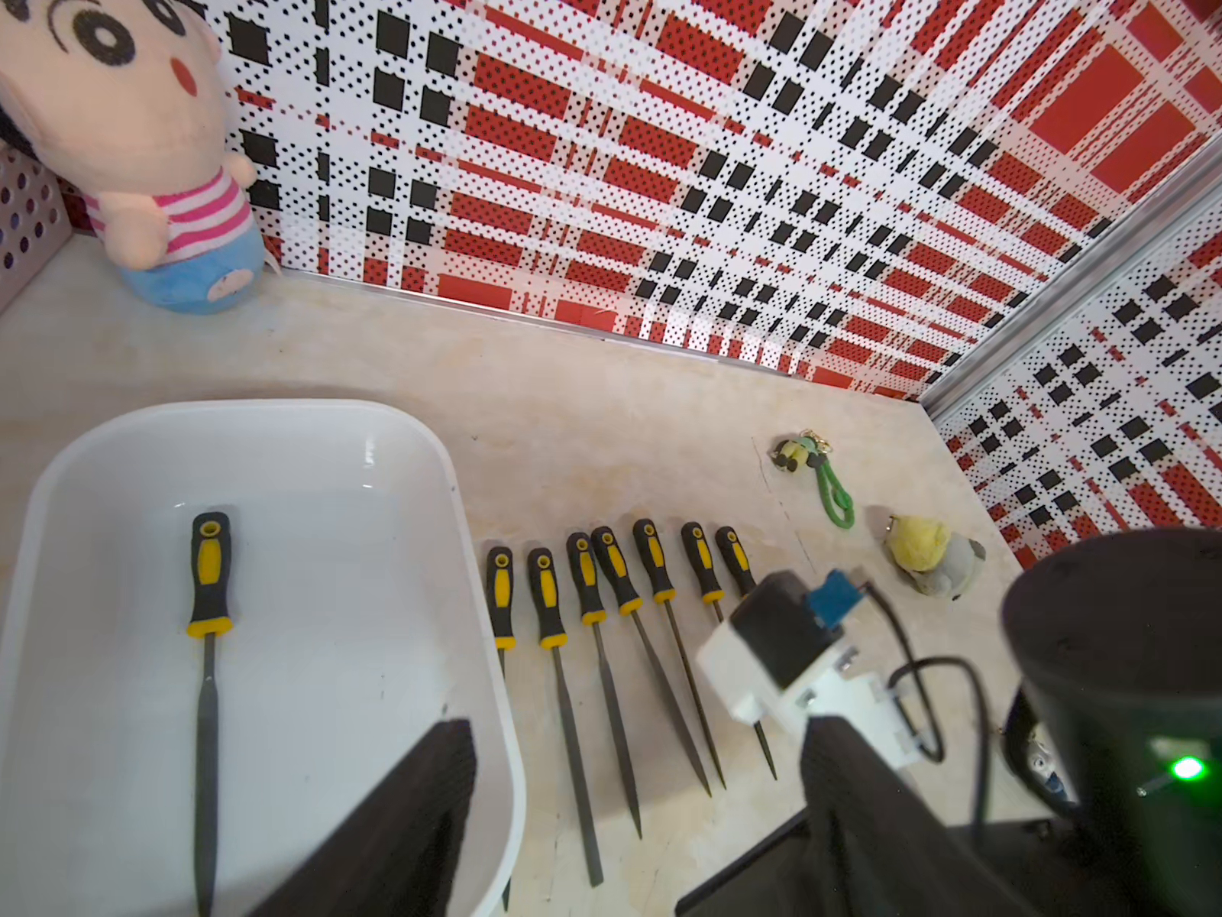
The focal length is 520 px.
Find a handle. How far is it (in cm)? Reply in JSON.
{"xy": [209, 526], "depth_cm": 27.3}
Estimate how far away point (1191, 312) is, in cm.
57.4
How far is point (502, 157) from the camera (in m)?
0.418
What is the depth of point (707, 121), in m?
0.430
